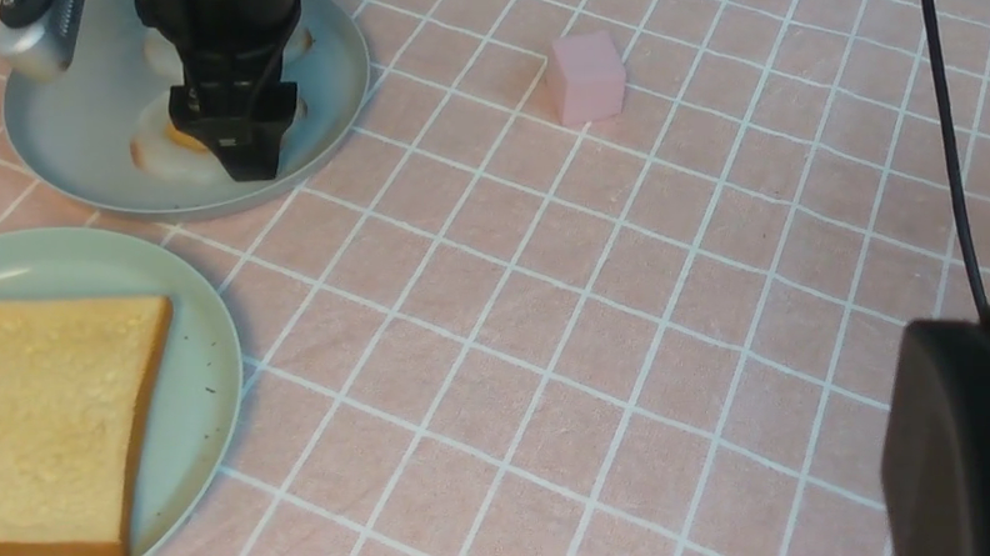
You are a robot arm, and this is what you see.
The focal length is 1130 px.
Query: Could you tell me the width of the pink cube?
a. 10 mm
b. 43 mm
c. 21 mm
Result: b.
